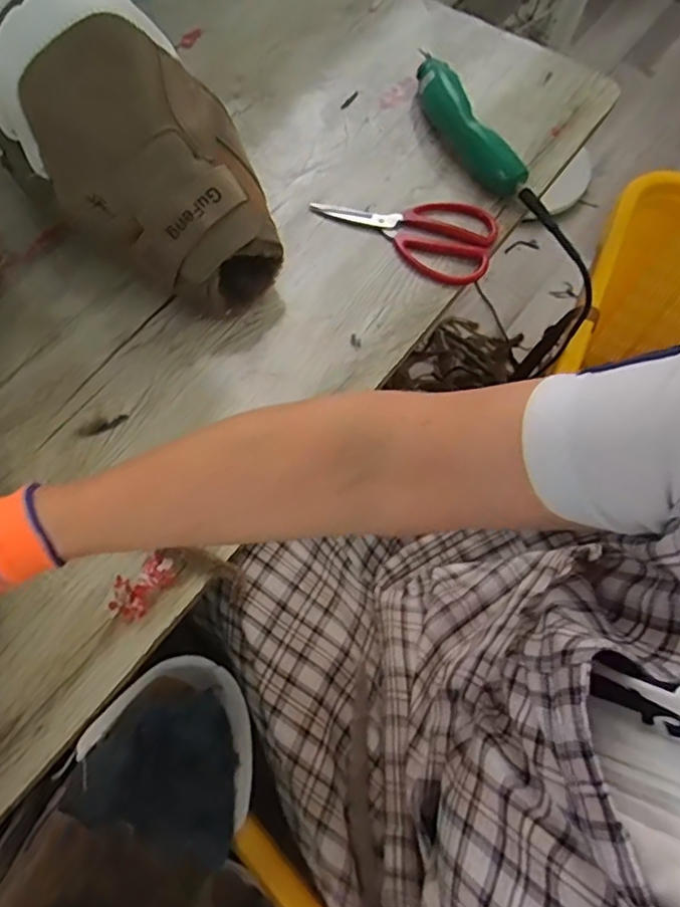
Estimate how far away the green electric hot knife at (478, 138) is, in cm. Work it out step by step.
Edges: (418, 66), (515, 194)
True size parallel to the image plane ≈ 17.7 cm
Apparent size = √((515 − 418)² + (194 − 66)²) = 161 px
Focal length ≈ 610 px
Distance = focal length × true size ÷ apparent size = 610 × 17.7 ÷ 161 = 67.1 cm
